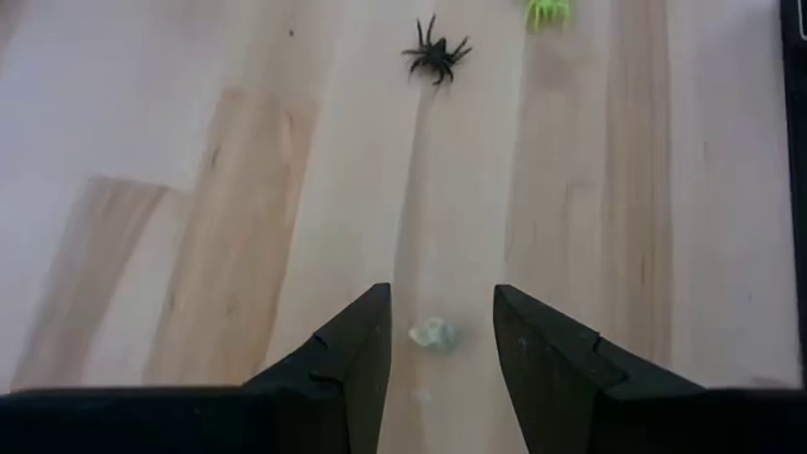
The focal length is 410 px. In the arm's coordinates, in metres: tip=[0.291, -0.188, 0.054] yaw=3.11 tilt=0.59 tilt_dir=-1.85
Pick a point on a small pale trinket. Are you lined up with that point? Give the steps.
Small pale trinket: at (431, 333)
Spot straight below the gripper: (409, 309)
Gap right in the image ≈ 0.008 m
Gap up in the image ≈ -0.010 m
Image right, in the arm's axes = (cos(yaw), sin(yaw)) = (cos(3.11), sin(3.11)) = (-1.000, 0.032)
Image up, in the arm's axes = (-sin(yaw), cos(yaw)) = (-0.032, -1.000)
Move = gap right * image right + gap up * image up = 0.008 * (-1.000, 0.032) + (-0.010) * (-0.032, -1.000) = (-0.008, 0.010) m
Target = tip + move = (0.291, -0.188) + (-0.008, 0.010) = (0.283, -0.178) m
Length of the move = sqrt((-0.008)^2 + 0.010^2) = 0.013 m
Lined up (within 0.02 m)? 0.013 < 0.02, so yes
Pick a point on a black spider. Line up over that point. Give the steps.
Black spider: at (435, 54)
Spot straight below the gripper: (409, 309)
Gap right in the image ≈ 0.012 m
Gap up in the image ≈ 0.116 m
Image right, in the arm's axes = (cos(yaw), sin(yaw)) = (cos(3.11), sin(3.11)) = (-1.000, 0.032)
Image up, in the arm's axes = (-sin(yaw), cos(yaw)) = (-0.032, -1.000)
Move = gap right * image right + gap up * image up = 0.012 * (-1.000, 0.032) + 0.116 * (-0.032, -1.000) = (-0.016, -0.116) m
Target = tip + move = (0.291, -0.188) + (-0.016, -0.116) = (0.275, -0.304) m
Length of the move = sqrt((-0.016)^2 + (-0.116)^2) = 0.117 m
Already lined up (within 0.02 m)? 0.117 >= 0.02, so no
